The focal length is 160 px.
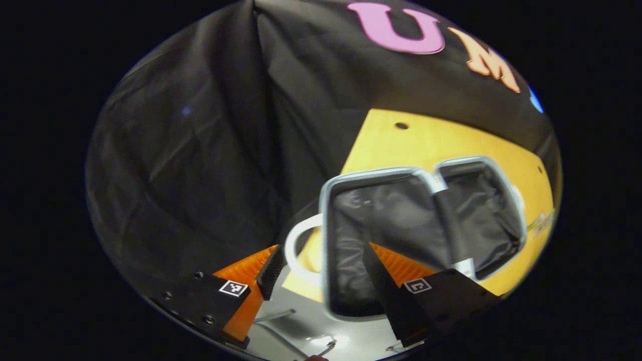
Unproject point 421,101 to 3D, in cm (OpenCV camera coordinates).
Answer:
(40.5, -37.2, 46.8)

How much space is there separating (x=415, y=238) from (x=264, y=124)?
630mm

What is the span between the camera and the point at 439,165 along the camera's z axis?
10.74 inches

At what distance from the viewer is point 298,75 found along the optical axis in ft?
1.791

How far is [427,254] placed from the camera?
19.8cm

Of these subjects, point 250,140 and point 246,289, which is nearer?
point 246,289

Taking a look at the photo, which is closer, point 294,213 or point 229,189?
point 229,189

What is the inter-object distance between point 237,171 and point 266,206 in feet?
0.797

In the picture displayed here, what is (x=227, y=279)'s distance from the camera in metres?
0.069

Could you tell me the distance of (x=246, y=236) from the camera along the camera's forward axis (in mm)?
588

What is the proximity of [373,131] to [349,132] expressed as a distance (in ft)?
1.006

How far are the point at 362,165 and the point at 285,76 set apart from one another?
553 mm

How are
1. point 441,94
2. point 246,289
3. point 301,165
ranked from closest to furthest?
point 246,289, point 441,94, point 301,165

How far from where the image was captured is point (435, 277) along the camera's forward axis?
0.060 meters

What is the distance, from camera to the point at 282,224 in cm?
79.3

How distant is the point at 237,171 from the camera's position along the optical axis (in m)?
0.506

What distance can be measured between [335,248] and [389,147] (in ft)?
1.211

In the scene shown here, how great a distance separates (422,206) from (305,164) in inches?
27.27

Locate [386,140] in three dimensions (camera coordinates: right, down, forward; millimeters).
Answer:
(213, -154, 468)

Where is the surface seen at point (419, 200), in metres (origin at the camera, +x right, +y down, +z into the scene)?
(0.186, 0.037, 0.259)

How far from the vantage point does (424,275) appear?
0.070 m

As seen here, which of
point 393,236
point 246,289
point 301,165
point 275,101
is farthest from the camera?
point 301,165

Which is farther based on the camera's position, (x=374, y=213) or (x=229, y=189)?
(x=229, y=189)
